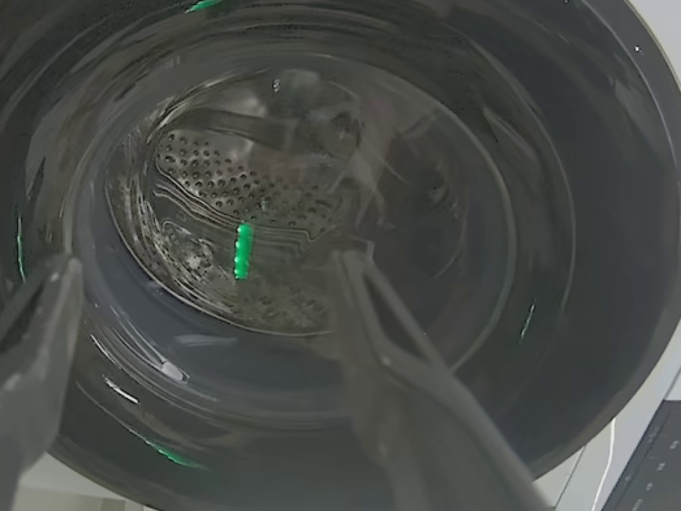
Query: From the camera's viewpoint, is the point at <594, 172> closer in than the point at <641, 423>?
Result: yes
Query: How far do you reckon the point at <440, 263> is from the point at <641, 423> (m)? Round it.
Result: 0.22 m
Query: The point at <223, 0> vs the point at <448, 260>: is the first one farther from the camera?
Result: no
Query: Which one is more distant from the lens: the point at <277, 80> or the point at <440, 263>?
Result: the point at <440, 263>
Query: What distance is the point at <626, 111> from the camera at (m)? Round it.
Result: 0.35 m
